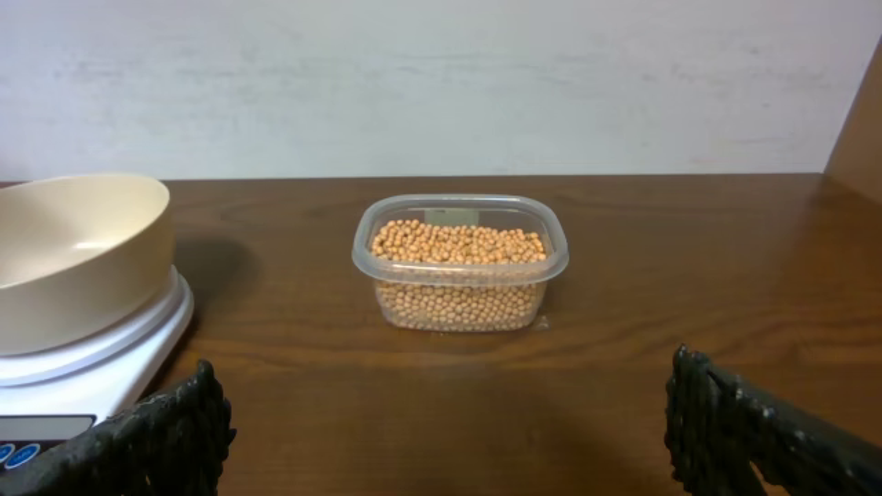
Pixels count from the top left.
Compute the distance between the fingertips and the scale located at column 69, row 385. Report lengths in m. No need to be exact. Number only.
0.30
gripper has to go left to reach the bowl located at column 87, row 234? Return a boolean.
true
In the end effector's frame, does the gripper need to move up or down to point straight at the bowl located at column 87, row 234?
down
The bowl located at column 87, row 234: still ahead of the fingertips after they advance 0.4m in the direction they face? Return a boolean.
false
